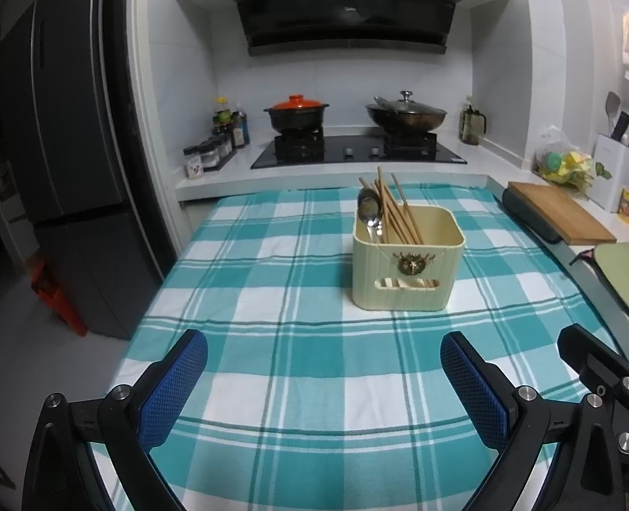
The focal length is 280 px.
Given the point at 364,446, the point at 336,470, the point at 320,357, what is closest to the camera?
the point at 336,470

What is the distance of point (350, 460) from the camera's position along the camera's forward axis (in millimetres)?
242

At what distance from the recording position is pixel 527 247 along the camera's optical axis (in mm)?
523

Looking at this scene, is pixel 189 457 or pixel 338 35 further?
pixel 338 35

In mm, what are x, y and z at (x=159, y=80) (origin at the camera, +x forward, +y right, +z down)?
(653, -493, -547)

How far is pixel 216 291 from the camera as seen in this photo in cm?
48.8

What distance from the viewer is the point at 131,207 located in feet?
2.62

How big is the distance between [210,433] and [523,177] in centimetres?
108.7

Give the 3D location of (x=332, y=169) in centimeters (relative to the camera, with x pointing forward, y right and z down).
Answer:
(82.0, 5.3, -25.9)

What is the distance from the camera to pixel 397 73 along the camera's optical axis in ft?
3.48

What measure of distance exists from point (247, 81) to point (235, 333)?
1.19 metres

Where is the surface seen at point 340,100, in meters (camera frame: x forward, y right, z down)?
(1.164, 0.120, -0.725)

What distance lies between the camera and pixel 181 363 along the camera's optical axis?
85 mm

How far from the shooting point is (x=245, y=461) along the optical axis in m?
0.24

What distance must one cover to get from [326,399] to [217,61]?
1404mm

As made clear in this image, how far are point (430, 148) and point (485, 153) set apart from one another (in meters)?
0.30

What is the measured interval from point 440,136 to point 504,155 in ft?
1.27

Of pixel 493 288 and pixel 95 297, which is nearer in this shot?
pixel 493 288

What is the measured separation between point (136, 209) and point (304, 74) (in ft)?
3.04

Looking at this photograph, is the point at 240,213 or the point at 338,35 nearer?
the point at 240,213

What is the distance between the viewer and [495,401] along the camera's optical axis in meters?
0.06

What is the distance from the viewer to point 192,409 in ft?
0.98

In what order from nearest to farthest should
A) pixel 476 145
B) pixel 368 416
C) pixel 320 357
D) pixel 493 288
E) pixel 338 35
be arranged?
pixel 368 416
pixel 320 357
pixel 493 288
pixel 338 35
pixel 476 145
